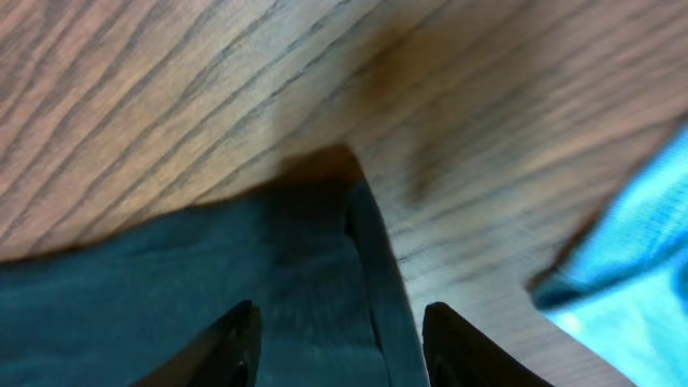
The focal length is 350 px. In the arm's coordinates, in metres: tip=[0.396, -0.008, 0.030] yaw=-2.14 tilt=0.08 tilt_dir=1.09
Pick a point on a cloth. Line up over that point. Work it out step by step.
Cloth: pixel (613, 297)
Going straight down, the gripper lands at: (349, 250)
Error right in the image ≈ 0.088 m
Error up in the image ≈ -0.008 m
Image right, in the arm's axes = (cos(yaw), sin(yaw)) = (cos(-2.14), sin(-2.14)) = (-0.539, -0.842)
Image up, in the arm's axes = (-sin(yaw), cos(yaw)) = (0.842, -0.539)
Move = error right · image right + error up · image up = 0.088 · (-0.539, -0.842) + (-0.008) · (0.842, -0.539) = (-0.054, -0.070) m
Target = tip + move = (0.396, -0.008) + (-0.054, -0.070) = (0.342, -0.078) m
Length of the move = √((-0.054)² + (-0.070)²) = 0.088 m
Lined up before the move (within 0.02 m)? 0.088 ≥ 0.02, so no
